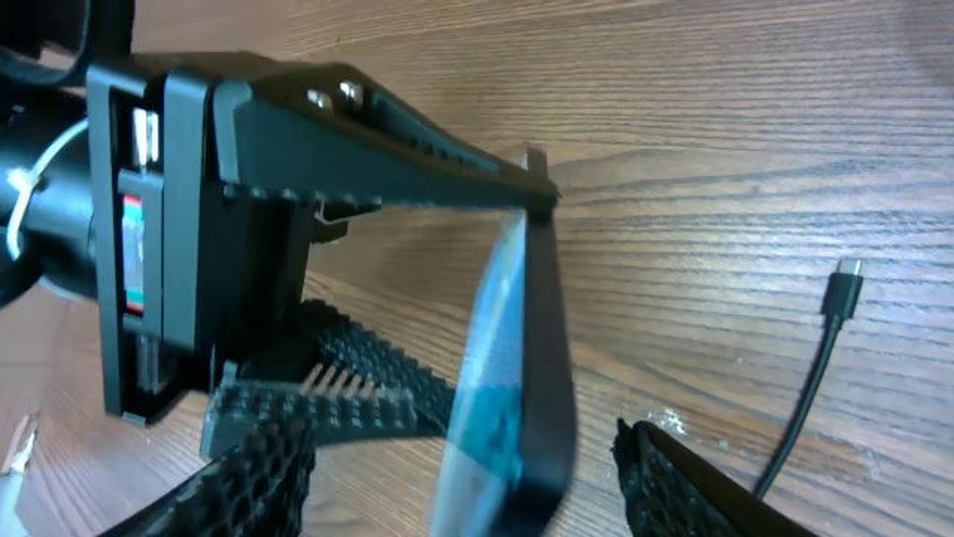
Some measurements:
vertical fingertip jog to the phone at pixel [513, 358] in wrist frame	up: 0.9 inches
the phone at pixel [513, 358] horizontal offset from tool tip	right: 0.3 inches
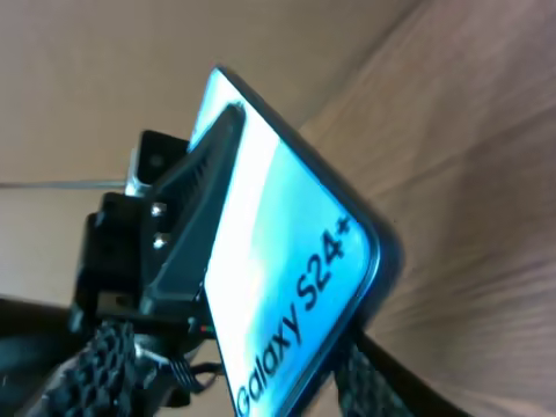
vertical fingertip jog to the slim rectangular phone at pixel [279, 242] in wrist frame	up: 0.7 inches
the slim rectangular phone at pixel [279, 242] horizontal offset from tool tip	right: 0.4 inches
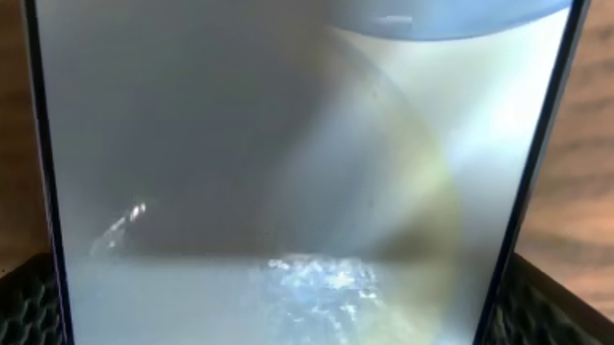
vertical fingertip jog to the phone at pixel [307, 134] in wrist frame	up: 1.4 inches
the phone at pixel [307, 134] horizontal offset from tool tip	right: 0.3 inches
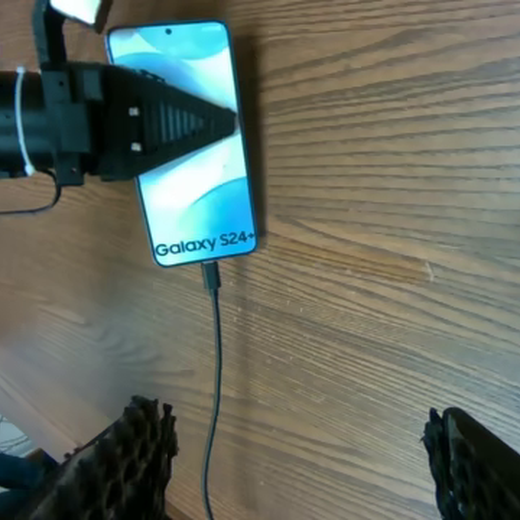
the phone at pixel [192, 172] horizontal offset from tool tip	left: 3.2 inches
